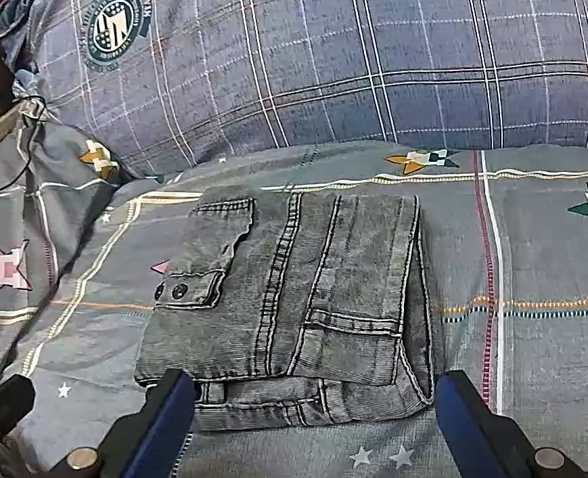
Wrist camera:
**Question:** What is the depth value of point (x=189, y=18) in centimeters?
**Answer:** approximately 55.5 cm

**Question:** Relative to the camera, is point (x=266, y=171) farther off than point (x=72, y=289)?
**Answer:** yep

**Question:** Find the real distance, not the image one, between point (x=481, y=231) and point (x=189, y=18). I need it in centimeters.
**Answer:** approximately 50.6 cm

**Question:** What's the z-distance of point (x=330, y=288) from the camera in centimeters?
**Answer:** approximately 30.2 cm

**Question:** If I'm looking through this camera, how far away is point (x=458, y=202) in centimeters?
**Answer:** approximately 41.7 cm

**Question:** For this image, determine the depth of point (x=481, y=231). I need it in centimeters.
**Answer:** approximately 37.4 cm

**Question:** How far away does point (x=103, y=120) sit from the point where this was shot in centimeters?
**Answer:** approximately 64.6 cm

